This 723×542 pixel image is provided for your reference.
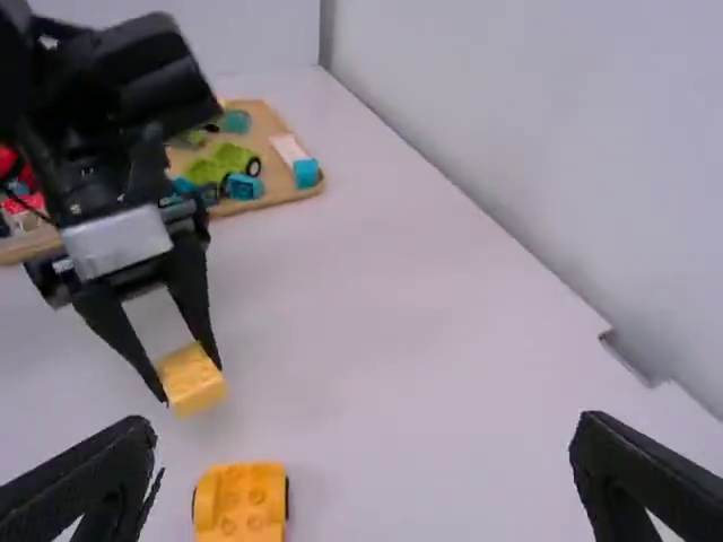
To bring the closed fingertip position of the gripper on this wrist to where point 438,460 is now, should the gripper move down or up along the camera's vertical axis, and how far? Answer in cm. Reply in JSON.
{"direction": "down", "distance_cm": 10.4}

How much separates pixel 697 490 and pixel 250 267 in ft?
1.42

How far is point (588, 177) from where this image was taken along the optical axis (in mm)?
457

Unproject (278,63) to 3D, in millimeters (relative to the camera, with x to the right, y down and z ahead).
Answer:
(-158, -398, 826)

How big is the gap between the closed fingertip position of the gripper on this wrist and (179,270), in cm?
20.4

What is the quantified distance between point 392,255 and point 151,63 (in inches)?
11.76

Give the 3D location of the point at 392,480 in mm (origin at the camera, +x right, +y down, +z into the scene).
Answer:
(21, 148, 321)

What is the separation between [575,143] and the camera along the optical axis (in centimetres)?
46.0

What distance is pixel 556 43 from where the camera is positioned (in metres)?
0.45

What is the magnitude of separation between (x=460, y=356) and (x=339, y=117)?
0.47 meters

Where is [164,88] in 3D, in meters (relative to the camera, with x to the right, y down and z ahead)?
(-0.121, -0.114, 0.268)

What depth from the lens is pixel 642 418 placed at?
378 millimetres

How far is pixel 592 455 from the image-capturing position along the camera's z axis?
0.09 meters

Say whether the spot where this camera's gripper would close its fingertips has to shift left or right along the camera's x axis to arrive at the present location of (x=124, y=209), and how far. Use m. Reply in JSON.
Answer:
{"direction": "left", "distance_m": 0.107}

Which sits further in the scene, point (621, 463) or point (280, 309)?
point (280, 309)

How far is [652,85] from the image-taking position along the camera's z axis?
0.38 metres

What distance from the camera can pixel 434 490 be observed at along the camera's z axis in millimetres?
318

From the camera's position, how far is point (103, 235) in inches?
7.57

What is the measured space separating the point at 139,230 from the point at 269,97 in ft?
2.01

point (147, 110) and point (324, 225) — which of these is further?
point (324, 225)

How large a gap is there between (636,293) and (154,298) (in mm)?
474

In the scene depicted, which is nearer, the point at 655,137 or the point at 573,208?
the point at 655,137

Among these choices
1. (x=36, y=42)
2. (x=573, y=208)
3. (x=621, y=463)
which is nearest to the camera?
(x=621, y=463)

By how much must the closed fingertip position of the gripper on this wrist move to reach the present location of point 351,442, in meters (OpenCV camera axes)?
(-0.009, 0.092, 0.243)

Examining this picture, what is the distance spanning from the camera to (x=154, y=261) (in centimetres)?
26.0

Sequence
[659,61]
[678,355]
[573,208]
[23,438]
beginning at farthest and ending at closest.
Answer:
[573,208]
[678,355]
[659,61]
[23,438]

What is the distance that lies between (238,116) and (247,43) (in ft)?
0.75
